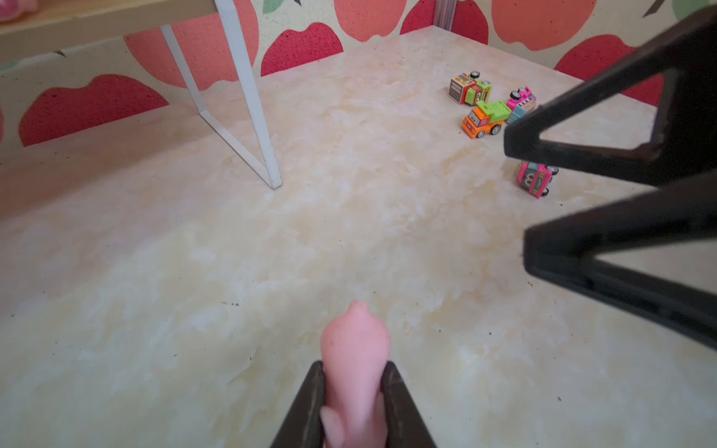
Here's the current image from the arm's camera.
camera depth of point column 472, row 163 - 319 mm
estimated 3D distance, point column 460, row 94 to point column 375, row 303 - 324 mm
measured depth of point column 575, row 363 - 189 mm
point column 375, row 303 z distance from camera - 215 mm
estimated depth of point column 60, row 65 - 331 mm
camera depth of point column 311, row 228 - 261 mm
